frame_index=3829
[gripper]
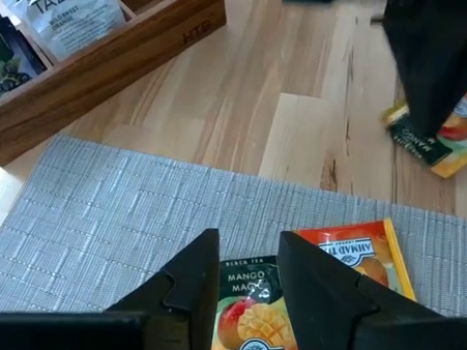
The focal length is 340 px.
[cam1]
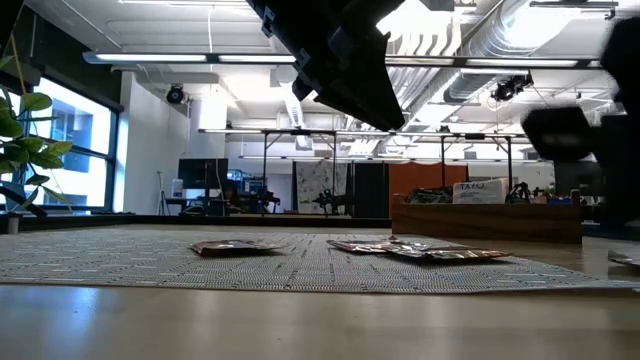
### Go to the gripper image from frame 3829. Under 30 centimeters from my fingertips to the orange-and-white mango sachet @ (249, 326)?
Yes.

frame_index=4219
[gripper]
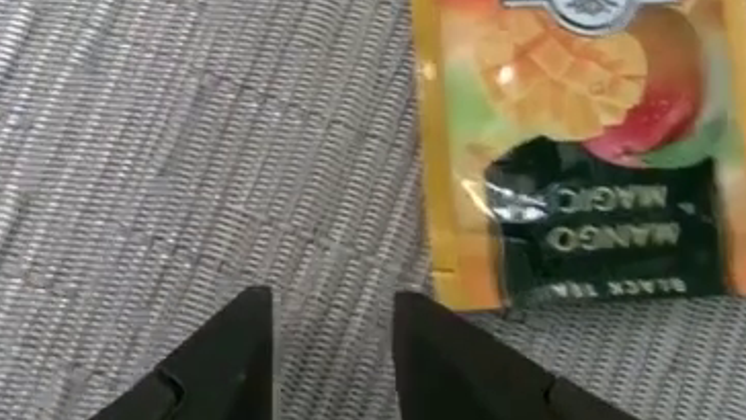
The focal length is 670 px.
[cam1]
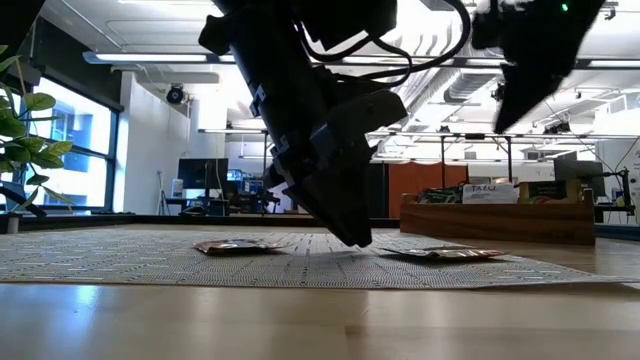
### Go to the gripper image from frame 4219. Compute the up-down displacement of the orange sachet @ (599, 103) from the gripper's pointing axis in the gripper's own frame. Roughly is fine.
Should be 3 centimeters up.

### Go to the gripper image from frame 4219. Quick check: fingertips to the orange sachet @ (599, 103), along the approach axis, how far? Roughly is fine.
Close to 2 centimeters.

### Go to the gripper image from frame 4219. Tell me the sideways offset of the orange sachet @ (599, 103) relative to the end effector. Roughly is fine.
Estimate: 5 centimeters right.

